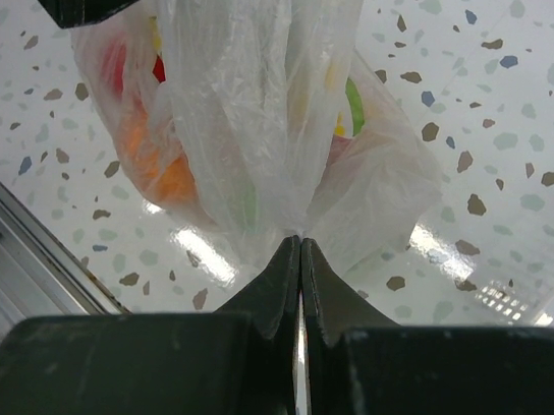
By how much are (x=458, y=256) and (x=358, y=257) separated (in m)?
0.086

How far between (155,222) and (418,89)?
282 millimetres

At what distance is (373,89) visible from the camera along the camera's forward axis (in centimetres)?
35.7

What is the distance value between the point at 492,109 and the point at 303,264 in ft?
1.041

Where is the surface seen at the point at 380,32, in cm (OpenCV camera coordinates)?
(10.1, -17.2, 38.0)

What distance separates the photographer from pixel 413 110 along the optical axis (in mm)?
362

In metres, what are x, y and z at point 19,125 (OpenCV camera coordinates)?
(-0.280, -0.090, 0.451)

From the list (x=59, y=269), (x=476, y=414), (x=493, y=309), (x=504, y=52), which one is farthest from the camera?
(x=59, y=269)

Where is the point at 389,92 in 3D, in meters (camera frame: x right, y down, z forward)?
(0.106, -0.109, 0.369)

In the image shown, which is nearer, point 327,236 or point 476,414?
point 476,414

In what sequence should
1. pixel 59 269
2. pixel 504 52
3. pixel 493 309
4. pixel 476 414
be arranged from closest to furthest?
pixel 476 414
pixel 493 309
pixel 504 52
pixel 59 269

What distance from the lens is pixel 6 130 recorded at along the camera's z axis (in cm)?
45.3

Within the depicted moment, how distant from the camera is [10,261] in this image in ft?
1.397

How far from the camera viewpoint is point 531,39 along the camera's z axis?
1.143 ft

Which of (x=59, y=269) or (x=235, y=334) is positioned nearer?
(x=235, y=334)

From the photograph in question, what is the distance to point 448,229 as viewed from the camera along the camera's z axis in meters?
0.341

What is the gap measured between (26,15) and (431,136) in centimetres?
47.1

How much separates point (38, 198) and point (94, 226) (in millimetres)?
74

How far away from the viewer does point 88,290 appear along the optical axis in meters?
0.403

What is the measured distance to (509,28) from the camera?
35.4 cm

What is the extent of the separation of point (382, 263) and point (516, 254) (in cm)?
11.3

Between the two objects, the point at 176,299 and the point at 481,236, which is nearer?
the point at 481,236

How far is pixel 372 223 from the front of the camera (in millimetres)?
328
